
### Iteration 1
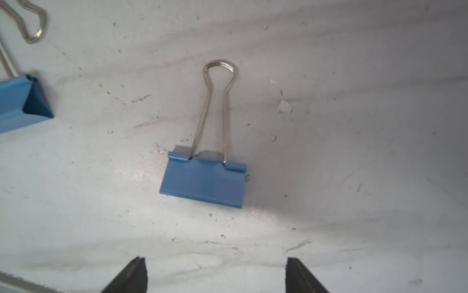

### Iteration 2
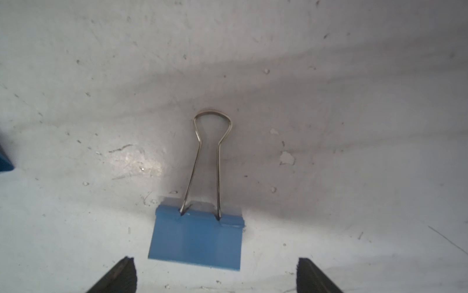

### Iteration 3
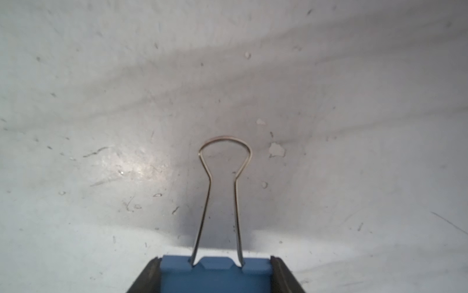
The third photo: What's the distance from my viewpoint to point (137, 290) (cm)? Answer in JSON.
{"value_cm": 6.7}
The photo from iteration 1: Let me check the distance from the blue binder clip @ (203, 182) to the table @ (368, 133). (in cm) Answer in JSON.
{"value_cm": 10.1}
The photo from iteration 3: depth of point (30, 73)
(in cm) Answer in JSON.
{"value_cm": 7.6}
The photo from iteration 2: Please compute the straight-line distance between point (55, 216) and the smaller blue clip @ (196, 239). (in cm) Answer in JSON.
{"value_cm": 8.9}
